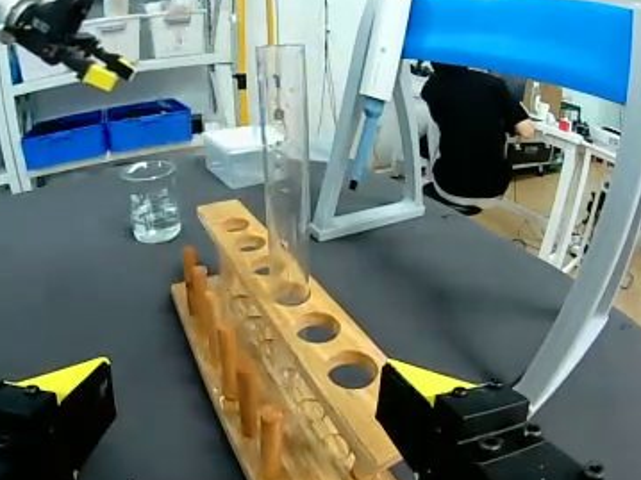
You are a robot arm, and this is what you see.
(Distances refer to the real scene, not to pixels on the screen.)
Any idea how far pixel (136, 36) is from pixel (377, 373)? Estimated: 173.1 cm.
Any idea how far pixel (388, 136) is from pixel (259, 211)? Estimated: 267.4 cm.
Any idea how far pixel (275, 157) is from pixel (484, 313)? Estimated: 25.9 cm.
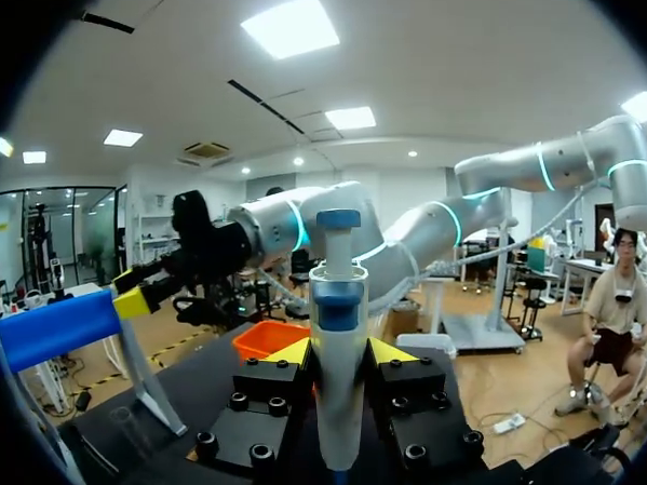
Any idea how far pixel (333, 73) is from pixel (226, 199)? Estimated: 475.0 cm.
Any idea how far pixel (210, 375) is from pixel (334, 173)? Estimated: 544.2 cm.
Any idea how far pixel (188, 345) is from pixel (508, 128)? Estimated: 484.1 cm.
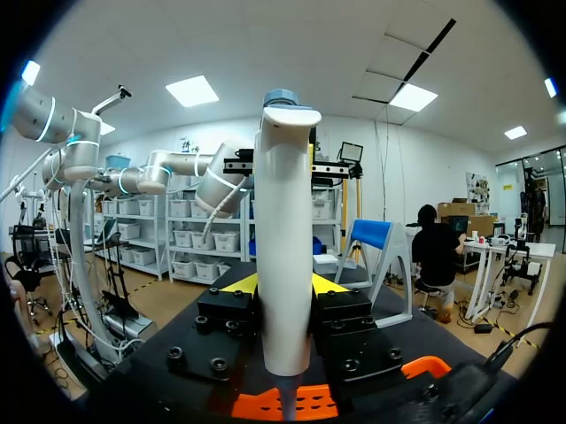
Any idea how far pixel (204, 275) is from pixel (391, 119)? Estimated: 385.1 cm.
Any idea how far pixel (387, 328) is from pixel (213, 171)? Estimated: 54.7 cm.
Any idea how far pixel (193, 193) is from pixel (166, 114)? Estimated: 147.6 cm.
